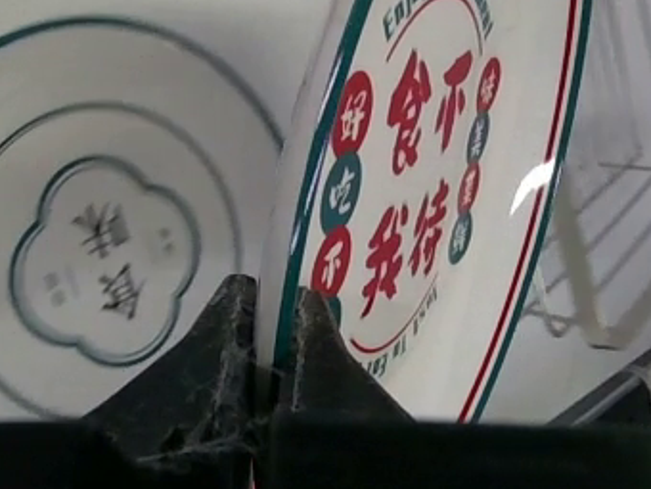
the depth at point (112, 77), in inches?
The z-distance from the camera to point (112, 77) is 12.4 inches.
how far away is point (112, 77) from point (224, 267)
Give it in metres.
The segment joining point (224, 267) and point (112, 77) has a length of 0.101 metres.
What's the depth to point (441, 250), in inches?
The camera is separated from point (441, 250) by 9.1 inches.
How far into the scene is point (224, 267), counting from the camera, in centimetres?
Point (224, 267) appears at a camera distance of 35.7 centimetres.
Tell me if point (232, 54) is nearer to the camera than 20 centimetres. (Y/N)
N
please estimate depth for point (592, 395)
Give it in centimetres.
From the viewpoint of this photo, point (592, 395) is 63.4 centimetres away.
